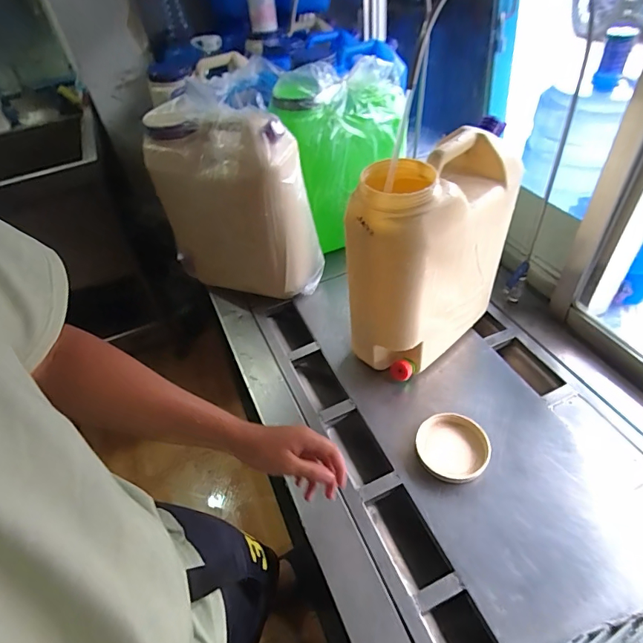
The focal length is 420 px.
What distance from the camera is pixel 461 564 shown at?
0.661 metres

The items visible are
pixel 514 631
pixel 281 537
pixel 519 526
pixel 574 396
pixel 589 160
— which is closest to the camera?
pixel 514 631

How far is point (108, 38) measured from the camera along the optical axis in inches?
61.83

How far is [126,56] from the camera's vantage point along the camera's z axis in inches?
63.51

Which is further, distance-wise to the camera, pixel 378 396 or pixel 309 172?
pixel 309 172

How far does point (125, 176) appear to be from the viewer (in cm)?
189.2

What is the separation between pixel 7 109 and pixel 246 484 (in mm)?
1766

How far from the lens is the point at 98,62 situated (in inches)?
63.85

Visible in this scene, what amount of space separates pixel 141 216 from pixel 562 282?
5.867 feet

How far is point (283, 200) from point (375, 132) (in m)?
0.360

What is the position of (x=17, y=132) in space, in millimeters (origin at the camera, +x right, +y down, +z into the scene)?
(-1259, -783, 1759)

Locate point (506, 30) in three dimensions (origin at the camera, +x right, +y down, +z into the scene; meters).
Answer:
(0.655, -1.034, 1.508)

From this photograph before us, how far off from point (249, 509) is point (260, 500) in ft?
0.154

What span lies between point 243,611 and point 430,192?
63.4 cm

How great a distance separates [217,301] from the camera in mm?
1184

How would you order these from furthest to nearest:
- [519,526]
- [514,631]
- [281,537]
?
[281,537] → [519,526] → [514,631]

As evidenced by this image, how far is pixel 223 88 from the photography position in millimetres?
1120

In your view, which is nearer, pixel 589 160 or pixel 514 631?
pixel 514 631

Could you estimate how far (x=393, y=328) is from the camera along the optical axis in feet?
2.558

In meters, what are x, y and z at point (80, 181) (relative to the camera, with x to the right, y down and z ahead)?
(-0.780, -0.453, 1.375)

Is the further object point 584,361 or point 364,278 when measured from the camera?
point 584,361

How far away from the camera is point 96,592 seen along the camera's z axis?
0.257m

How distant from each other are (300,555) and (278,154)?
1.127 metres
